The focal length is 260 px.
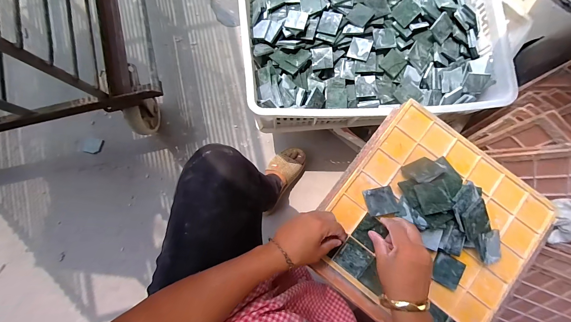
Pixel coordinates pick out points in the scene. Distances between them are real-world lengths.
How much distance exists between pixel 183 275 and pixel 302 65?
1.580ft

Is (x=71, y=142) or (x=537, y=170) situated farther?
(x=71, y=142)

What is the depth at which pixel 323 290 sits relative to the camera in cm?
57.3

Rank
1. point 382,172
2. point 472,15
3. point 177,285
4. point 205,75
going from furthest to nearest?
point 205,75
point 472,15
point 382,172
point 177,285

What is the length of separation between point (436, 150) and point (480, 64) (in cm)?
29.6

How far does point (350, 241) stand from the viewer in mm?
439

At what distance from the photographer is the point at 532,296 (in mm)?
616

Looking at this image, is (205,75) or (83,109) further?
(205,75)

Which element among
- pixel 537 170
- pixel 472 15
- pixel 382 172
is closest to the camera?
pixel 382 172

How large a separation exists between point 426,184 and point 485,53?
42.4cm

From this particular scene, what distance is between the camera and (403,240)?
1.171 ft

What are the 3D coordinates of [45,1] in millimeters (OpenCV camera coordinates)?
(-382, -255, 417)

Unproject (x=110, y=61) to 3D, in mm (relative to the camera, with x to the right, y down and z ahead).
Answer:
(-382, -216, 571)

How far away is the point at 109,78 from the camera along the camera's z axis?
0.569 metres

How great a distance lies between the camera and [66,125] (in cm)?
64.6

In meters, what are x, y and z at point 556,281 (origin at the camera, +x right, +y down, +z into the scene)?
(0.586, 0.261, 0.566)

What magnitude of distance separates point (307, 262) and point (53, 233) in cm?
68.2

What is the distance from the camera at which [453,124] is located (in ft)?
2.238

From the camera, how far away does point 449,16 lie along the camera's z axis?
586 millimetres

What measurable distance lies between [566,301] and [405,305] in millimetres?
558

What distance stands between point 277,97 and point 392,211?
0.339m

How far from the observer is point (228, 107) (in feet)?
2.647

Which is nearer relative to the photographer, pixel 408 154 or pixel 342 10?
pixel 408 154
